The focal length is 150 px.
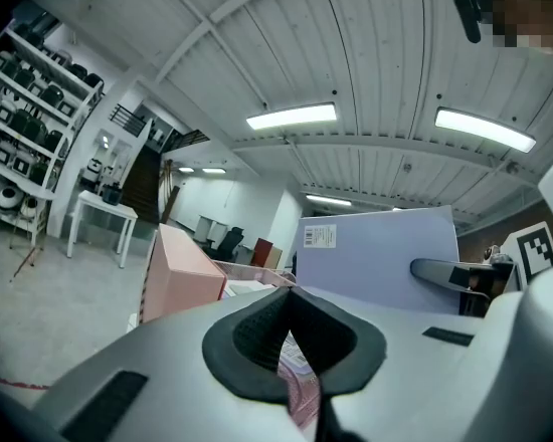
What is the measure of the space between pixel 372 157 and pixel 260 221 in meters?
2.781

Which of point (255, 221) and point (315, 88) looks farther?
point (255, 221)

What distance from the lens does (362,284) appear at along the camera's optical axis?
20.0cm

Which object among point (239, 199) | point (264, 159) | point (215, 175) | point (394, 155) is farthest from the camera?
point (215, 175)

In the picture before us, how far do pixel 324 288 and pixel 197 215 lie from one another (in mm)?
5308

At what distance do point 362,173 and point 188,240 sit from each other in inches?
127.77

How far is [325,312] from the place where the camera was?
0.255ft

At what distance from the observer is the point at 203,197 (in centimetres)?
490.1

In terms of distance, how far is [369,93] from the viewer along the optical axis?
46.11 inches

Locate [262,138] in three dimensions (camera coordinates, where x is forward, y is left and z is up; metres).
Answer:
(2.755, 0.286, 1.634)

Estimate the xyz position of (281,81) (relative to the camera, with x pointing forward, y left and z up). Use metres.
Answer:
(1.438, -0.025, 1.696)

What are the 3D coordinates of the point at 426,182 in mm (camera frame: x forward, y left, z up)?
(2013, -2785, 693)

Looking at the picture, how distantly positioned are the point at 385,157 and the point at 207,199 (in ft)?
16.183

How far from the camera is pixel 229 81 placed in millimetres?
1611

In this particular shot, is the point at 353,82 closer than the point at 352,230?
No

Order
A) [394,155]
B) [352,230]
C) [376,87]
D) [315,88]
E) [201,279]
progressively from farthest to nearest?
1. [394,155]
2. [315,88]
3. [376,87]
4. [352,230]
5. [201,279]

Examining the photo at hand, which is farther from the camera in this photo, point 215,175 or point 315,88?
point 215,175

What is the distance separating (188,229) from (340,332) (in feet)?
18.471

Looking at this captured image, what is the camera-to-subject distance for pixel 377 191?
3.090 metres

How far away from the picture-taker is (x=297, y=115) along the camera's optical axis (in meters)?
1.443

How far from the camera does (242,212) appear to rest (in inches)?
159.78

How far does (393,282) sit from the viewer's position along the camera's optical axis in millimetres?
171

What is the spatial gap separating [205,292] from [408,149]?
2422mm
